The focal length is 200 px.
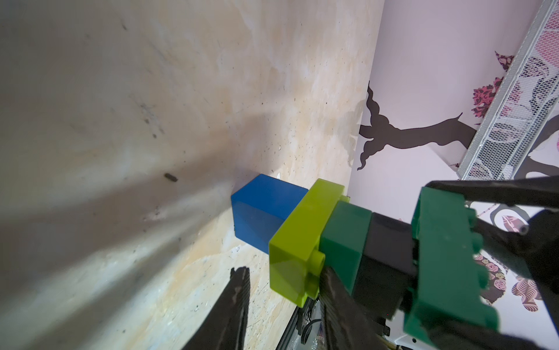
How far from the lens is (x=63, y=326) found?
0.199 feet

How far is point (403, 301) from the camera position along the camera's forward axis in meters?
0.085

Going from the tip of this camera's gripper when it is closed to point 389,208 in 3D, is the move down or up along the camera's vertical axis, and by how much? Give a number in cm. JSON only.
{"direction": "down", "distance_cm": 7.3}

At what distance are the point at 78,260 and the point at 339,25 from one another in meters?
0.268

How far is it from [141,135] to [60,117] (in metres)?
0.019

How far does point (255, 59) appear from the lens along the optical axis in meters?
0.110

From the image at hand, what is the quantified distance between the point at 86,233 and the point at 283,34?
0.445ft

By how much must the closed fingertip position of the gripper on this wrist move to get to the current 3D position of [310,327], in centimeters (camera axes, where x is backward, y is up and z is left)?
(-27.0, -22.9, -5.3)

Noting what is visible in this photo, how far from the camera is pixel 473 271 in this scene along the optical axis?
7.8cm

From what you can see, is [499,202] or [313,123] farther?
[313,123]

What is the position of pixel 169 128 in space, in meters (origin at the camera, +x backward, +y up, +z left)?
(-0.076, 0.014, 0.044)

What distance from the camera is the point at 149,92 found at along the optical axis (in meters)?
0.067

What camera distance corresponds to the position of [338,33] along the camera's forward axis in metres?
0.221

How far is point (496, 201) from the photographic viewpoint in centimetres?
10.3

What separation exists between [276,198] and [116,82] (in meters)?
0.088

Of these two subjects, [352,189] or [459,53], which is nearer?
[459,53]

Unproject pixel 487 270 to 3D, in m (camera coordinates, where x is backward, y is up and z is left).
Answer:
(-0.080, -0.039, -0.084)

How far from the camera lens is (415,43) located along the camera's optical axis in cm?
48.3

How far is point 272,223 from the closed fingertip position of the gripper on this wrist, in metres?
0.027

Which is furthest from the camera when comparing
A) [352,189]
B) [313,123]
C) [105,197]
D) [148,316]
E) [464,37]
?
[352,189]

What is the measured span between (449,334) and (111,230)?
0.122 metres

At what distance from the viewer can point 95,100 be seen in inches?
2.17

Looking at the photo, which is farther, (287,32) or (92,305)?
(287,32)

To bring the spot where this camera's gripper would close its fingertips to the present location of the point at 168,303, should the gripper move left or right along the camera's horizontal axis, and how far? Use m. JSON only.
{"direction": "left", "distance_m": 0.055}

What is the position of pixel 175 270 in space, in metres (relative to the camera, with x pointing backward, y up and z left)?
(-0.094, -0.046, 0.051)

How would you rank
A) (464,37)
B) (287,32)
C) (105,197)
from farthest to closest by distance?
(464,37) → (287,32) → (105,197)

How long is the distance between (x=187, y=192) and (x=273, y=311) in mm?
221
